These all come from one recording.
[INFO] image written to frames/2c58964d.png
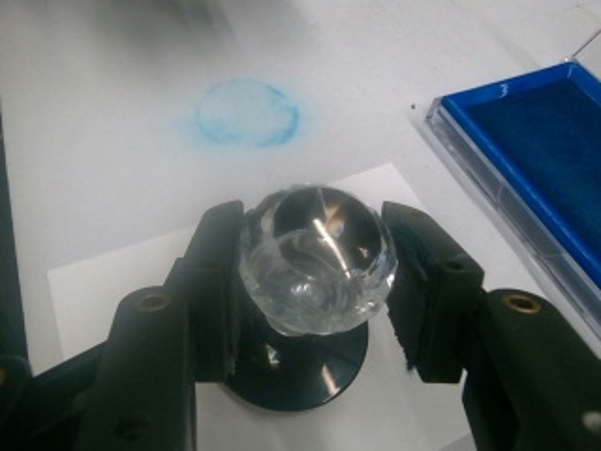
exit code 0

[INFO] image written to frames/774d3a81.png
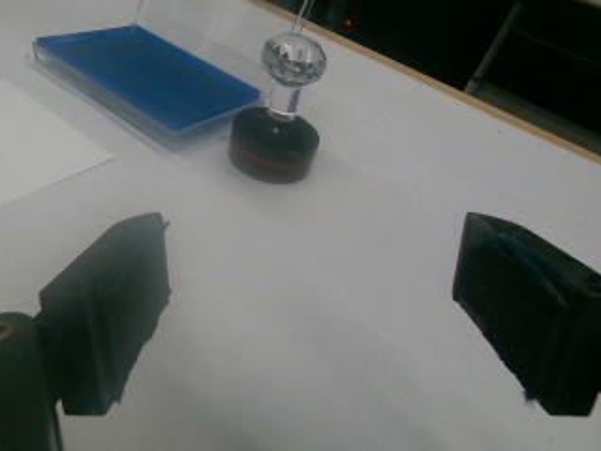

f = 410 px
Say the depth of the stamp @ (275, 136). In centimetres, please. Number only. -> 23.0
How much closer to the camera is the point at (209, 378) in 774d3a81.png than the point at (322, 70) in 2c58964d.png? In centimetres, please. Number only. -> 7.3
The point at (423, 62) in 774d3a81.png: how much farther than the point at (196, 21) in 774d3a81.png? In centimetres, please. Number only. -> 134.6
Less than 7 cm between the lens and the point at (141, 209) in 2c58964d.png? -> No
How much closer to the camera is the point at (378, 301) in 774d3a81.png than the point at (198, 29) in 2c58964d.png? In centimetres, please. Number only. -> 3.0
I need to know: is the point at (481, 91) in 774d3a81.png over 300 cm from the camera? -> No
